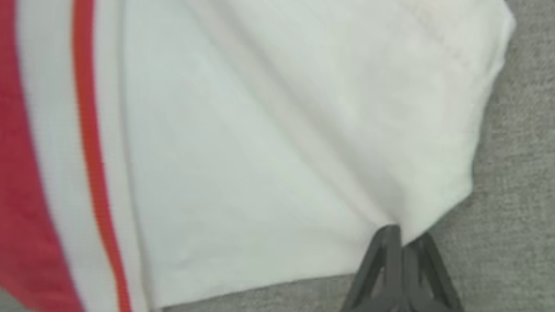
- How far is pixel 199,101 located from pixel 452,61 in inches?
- 2.5 in.
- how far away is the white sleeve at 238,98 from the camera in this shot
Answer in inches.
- 4.6 in.
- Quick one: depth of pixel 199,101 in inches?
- 4.8 in.
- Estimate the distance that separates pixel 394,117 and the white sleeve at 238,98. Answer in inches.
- 1.6 in.
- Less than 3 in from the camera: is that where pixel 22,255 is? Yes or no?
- No.
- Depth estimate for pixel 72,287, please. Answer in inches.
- 5.0 in.
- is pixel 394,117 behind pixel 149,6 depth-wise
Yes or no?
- No.
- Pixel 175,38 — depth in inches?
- 5.0 in.
